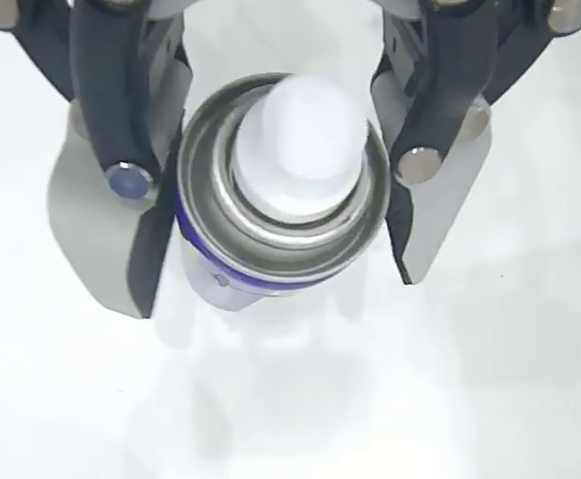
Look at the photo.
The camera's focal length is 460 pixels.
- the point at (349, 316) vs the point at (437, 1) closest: point at (437, 1)
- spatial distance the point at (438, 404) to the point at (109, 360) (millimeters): 132
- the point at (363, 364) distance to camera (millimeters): 185
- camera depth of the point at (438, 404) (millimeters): 188
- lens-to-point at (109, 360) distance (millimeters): 164
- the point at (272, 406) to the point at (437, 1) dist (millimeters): 143
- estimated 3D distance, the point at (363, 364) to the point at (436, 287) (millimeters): 46
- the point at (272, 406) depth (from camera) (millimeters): 173
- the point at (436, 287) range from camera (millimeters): 200
